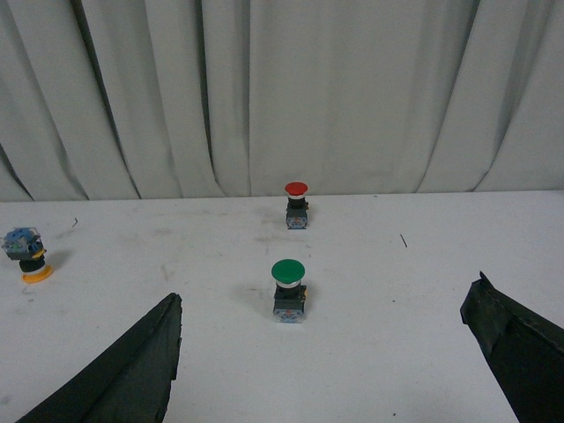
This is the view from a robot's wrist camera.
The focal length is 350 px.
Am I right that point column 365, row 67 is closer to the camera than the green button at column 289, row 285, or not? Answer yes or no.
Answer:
no
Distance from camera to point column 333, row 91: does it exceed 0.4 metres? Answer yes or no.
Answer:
yes
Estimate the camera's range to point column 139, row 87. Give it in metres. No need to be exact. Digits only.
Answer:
0.57
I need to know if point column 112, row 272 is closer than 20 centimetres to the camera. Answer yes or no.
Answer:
no
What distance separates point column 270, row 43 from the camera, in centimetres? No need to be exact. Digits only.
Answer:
53
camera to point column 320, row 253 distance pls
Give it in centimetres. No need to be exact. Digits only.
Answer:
55
